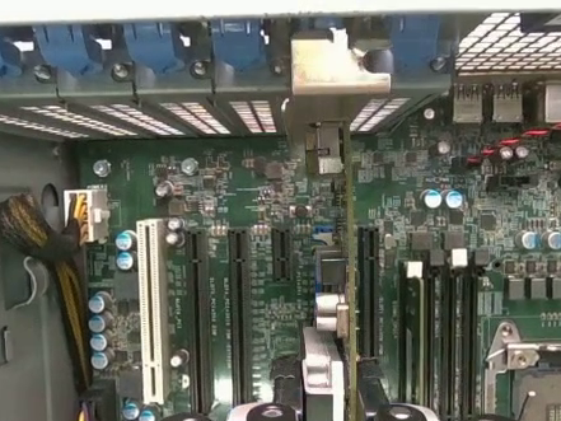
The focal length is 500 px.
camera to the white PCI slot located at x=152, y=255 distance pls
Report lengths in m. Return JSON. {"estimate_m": 0.227}
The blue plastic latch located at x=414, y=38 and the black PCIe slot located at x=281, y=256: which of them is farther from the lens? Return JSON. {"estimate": "black PCIe slot"}
